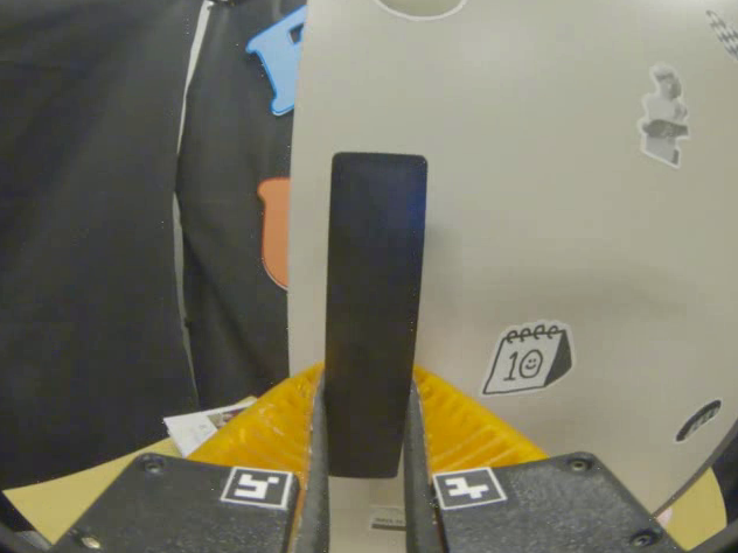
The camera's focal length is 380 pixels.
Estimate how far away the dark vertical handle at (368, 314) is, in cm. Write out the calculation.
Physical size ≈ 3.2 cm
Edges: (327, 313), (417, 317)
Size in the image = √((417 - 327)² + (317 - 313)²) = 90 px
Distance = focal length · physical size / size in the image = 380 · 3.2 / 90 = 13.5 cm
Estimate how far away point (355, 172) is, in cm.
12.8
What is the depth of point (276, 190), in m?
0.892
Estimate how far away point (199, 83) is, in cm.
95.8
